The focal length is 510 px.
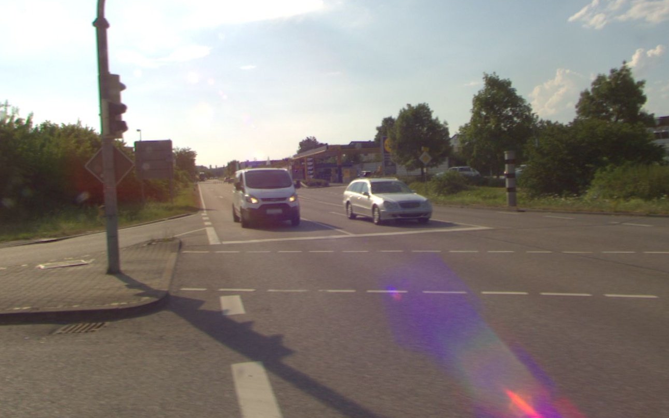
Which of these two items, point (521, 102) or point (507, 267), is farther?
point (521, 102)

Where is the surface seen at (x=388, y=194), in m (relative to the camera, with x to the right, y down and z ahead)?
(1.80, -0.46, 17.24)

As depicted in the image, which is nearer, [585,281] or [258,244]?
[585,281]

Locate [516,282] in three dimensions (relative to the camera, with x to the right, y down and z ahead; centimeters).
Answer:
(258, 100, 740)

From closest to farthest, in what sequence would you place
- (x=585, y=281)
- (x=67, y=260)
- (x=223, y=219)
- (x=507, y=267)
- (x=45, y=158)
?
(x=585, y=281)
(x=507, y=267)
(x=67, y=260)
(x=223, y=219)
(x=45, y=158)

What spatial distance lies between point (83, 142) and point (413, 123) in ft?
104

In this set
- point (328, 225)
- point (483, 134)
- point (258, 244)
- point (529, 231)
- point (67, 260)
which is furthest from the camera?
point (483, 134)

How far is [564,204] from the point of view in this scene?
2168 cm

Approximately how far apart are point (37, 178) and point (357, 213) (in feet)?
60.0

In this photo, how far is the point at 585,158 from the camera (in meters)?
25.1

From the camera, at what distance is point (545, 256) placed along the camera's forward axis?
31.9ft

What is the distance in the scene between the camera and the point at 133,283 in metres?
7.79

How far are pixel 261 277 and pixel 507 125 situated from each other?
38822 millimetres

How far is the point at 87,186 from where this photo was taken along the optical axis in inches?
1098

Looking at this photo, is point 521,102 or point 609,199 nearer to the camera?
point 609,199

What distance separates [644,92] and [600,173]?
18.3 meters

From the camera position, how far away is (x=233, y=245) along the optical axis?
41.1 ft

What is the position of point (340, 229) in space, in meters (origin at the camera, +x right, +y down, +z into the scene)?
(0.19, 0.62, 15.77)

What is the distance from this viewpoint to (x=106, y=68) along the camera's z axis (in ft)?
28.3

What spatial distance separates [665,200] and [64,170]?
94.9ft

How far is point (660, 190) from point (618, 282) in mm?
17185

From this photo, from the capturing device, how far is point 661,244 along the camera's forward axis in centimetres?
1107

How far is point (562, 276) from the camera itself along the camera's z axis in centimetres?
780
